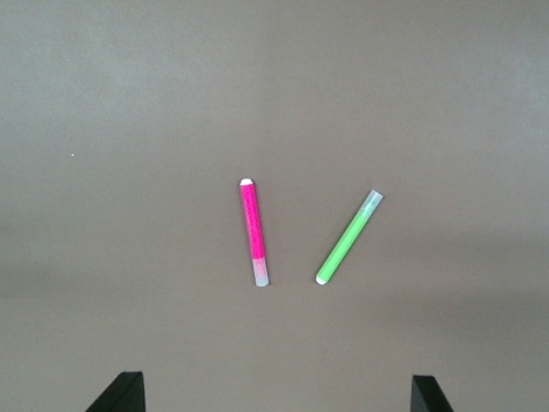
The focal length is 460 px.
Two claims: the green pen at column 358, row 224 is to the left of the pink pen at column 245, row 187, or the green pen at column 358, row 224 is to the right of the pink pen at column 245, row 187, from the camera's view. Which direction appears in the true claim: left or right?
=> right
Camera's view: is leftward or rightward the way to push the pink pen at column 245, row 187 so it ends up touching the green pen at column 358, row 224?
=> rightward
